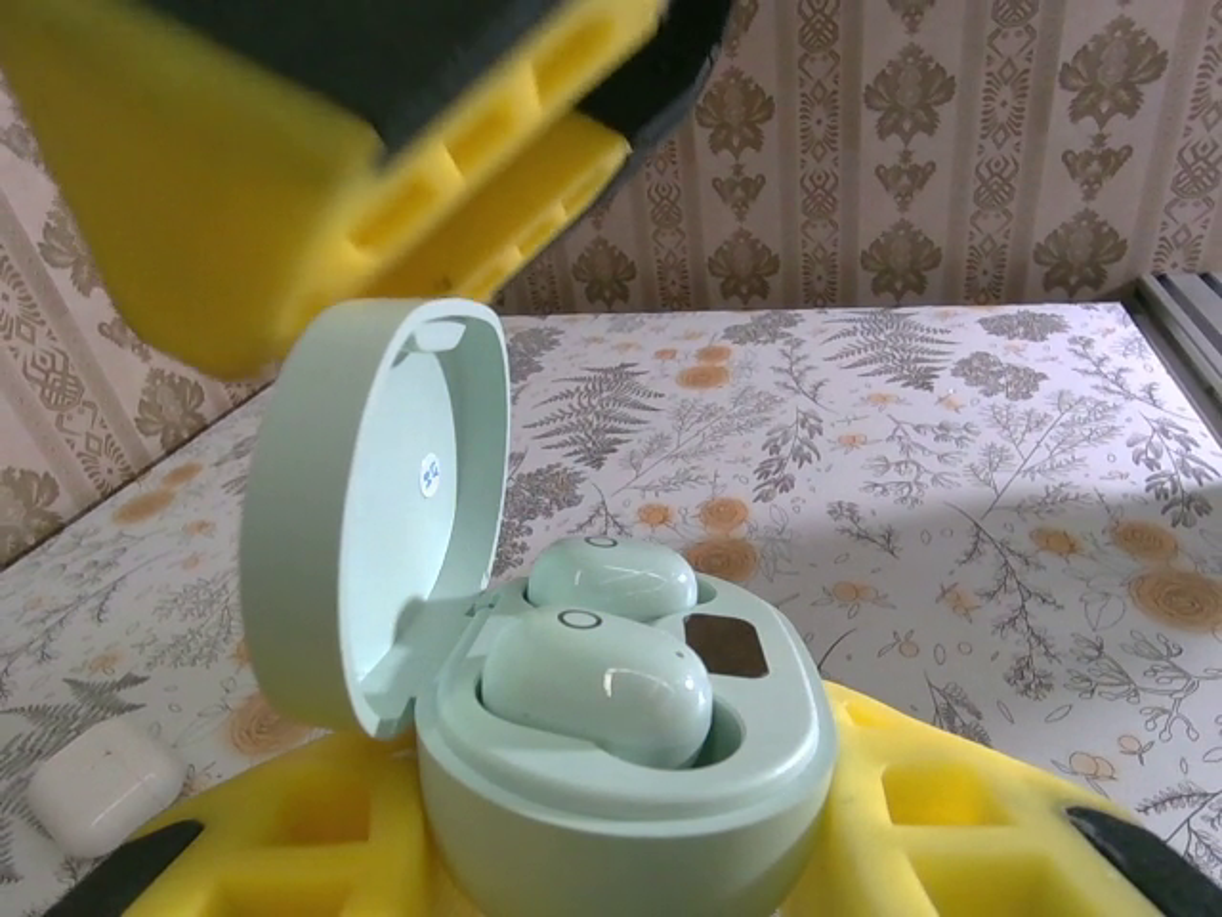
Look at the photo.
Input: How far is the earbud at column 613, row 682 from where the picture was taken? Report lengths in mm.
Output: Roughly 60 mm.
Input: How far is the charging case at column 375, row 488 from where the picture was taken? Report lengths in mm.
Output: Roughly 76 mm.
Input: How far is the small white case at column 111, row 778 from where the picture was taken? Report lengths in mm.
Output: Roughly 291 mm.
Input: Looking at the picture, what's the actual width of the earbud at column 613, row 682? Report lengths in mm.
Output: Roughly 11 mm.
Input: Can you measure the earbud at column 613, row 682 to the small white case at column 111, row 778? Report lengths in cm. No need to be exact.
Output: Roughly 32 cm.
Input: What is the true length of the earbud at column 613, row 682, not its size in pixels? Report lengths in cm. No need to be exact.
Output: Roughly 2 cm.
